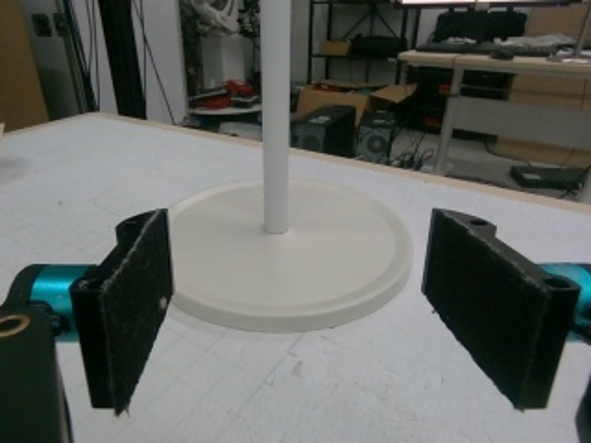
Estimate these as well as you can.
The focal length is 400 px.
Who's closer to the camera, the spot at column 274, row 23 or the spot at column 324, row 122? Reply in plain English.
In the depth comparison of the spot at column 274, row 23 and the spot at column 324, row 122, the closer one is the spot at column 274, row 23.

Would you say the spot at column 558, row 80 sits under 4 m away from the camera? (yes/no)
yes

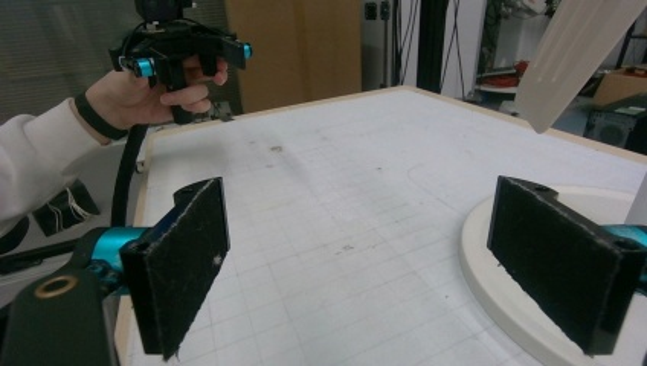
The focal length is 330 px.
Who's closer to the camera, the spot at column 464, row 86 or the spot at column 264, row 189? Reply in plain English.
In the depth comparison of the spot at column 464, row 86 and the spot at column 264, row 189, the closer one is the spot at column 264, row 189.

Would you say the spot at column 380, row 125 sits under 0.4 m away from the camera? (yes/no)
no

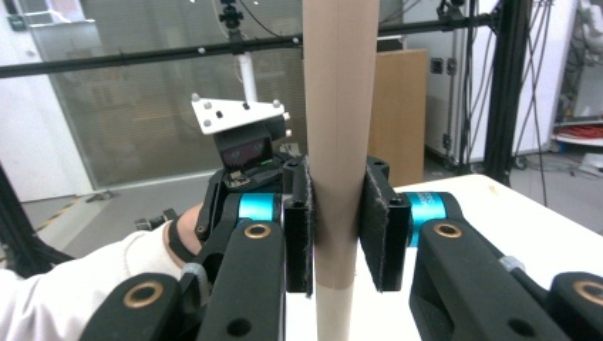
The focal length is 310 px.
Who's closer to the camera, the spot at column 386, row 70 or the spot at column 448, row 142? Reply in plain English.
In the depth comparison of the spot at column 386, row 70 and the spot at column 448, row 142, the closer one is the spot at column 386, row 70.

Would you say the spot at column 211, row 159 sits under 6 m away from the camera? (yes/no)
yes

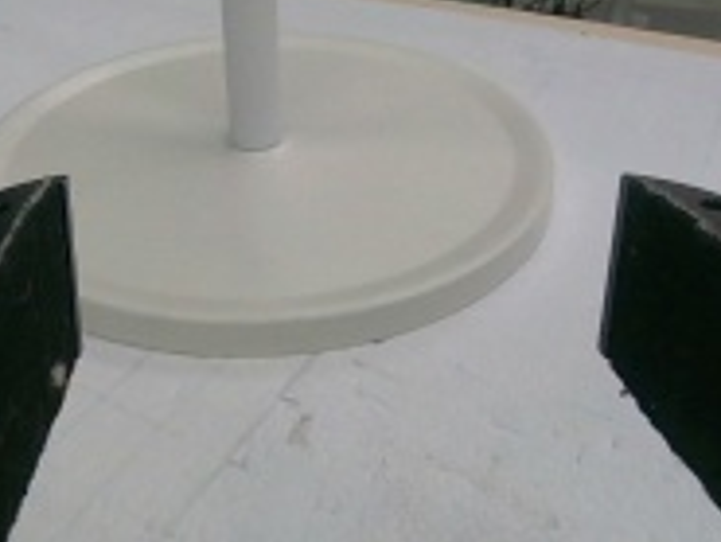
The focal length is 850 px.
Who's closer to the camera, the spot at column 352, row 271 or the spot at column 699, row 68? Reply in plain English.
In the depth comparison of the spot at column 352, row 271 and the spot at column 699, row 68, the closer one is the spot at column 352, row 271.

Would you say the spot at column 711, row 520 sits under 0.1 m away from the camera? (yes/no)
no

